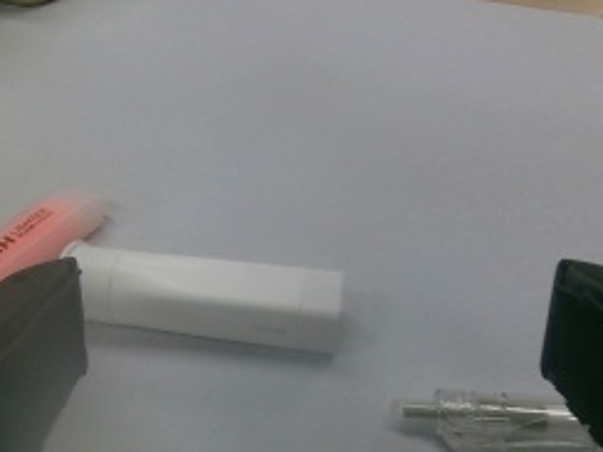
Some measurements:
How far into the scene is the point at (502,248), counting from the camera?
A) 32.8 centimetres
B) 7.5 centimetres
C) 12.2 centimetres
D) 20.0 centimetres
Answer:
D
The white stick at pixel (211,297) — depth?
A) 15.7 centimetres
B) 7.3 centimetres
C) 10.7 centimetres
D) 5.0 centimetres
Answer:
A
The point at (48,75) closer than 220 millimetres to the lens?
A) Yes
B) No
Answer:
B
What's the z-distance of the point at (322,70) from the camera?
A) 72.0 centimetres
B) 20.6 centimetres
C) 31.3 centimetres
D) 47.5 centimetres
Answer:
C
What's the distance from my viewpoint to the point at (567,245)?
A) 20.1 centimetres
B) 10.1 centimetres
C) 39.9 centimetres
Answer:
A
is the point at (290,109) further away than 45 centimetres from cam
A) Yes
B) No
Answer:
B
